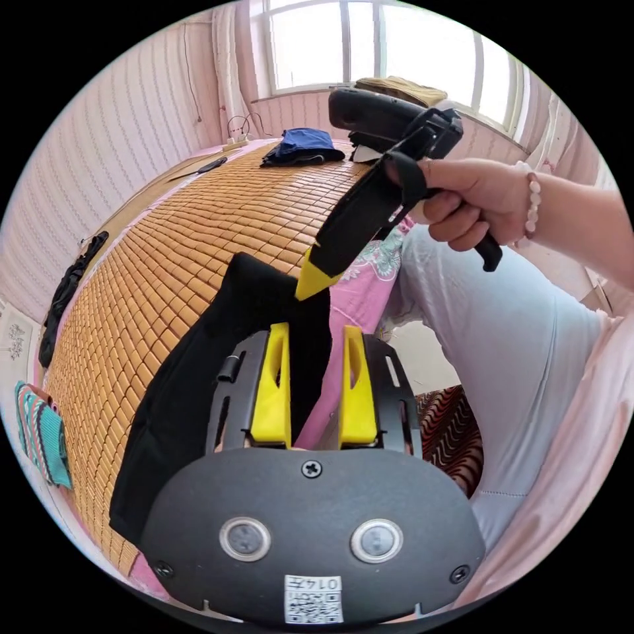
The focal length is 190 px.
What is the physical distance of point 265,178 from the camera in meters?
0.474

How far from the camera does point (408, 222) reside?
0.363 m

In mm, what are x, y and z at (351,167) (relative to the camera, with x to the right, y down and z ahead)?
(108, -516, 483)

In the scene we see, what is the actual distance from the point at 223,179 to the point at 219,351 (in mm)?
689

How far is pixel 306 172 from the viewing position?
47.2cm

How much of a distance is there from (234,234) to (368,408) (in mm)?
395

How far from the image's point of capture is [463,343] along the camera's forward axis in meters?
0.200

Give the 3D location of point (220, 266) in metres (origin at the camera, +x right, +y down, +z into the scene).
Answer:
(-0.176, -0.100, 0.295)

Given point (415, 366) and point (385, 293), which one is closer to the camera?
point (385, 293)

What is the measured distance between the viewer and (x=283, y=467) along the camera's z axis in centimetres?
4.5

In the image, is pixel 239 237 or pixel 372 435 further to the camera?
pixel 239 237

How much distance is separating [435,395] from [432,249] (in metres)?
0.318

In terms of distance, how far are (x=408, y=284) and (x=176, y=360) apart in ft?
1.336

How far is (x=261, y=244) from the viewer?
0.311 m

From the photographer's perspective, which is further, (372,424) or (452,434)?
(452,434)

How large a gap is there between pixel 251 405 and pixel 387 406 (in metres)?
0.056

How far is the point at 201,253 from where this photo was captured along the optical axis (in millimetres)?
320

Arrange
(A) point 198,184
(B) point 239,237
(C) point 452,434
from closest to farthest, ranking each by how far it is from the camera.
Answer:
1. (C) point 452,434
2. (B) point 239,237
3. (A) point 198,184

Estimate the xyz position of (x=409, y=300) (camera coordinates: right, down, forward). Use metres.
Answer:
(0.195, -0.048, 0.370)

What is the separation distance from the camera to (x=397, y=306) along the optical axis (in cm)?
40.9

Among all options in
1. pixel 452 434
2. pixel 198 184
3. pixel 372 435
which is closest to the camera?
pixel 372 435

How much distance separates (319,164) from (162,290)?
61.2 centimetres

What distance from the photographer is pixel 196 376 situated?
19.6 centimetres
